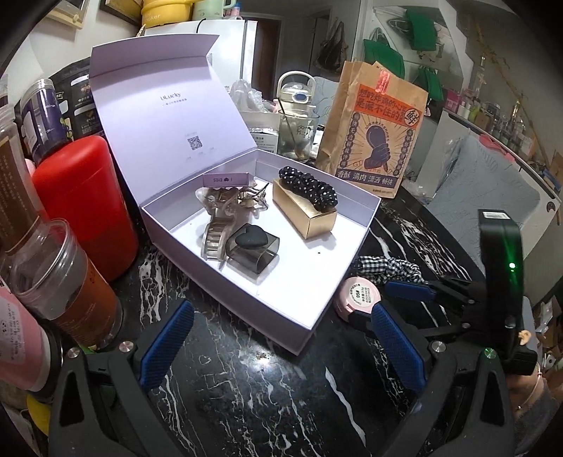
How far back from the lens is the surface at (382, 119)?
Approx. 11.2 inches.
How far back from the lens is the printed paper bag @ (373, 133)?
Approx. 11.9 inches.
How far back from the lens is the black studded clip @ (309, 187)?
Approx. 10.7 inches.
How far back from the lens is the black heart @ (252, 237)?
Approx. 8.9 inches.
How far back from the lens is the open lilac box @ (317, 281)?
Approx. 9.3 inches.
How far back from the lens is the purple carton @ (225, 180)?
Approx. 8.6 inches.
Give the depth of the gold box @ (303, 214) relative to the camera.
Approx. 10.5 inches.
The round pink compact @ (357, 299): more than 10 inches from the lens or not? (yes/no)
No.
